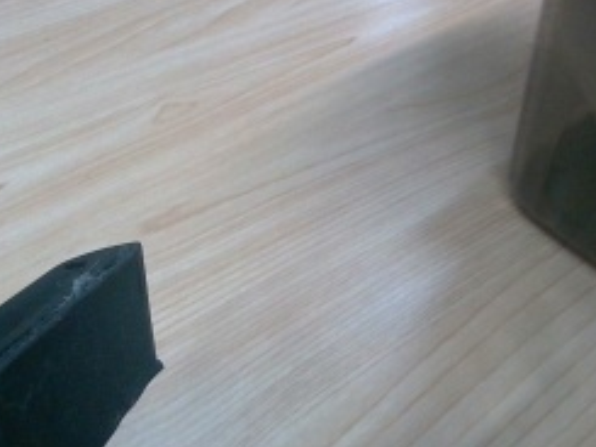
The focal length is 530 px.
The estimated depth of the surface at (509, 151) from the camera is 22 cm.
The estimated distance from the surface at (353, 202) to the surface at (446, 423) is 9 cm.
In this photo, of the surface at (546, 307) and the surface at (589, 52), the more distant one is the surface at (546, 307).
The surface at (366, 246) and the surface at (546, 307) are 6 cm apart.
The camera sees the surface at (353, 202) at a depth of 20 cm.
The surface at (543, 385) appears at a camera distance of 15 cm.
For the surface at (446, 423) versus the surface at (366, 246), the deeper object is the surface at (366, 246).
